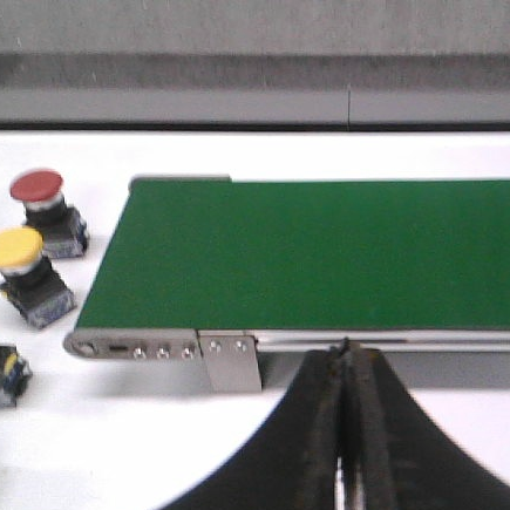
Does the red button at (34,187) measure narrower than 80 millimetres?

Yep

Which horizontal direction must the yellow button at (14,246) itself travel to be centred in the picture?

Right

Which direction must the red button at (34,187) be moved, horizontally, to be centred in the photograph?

Right

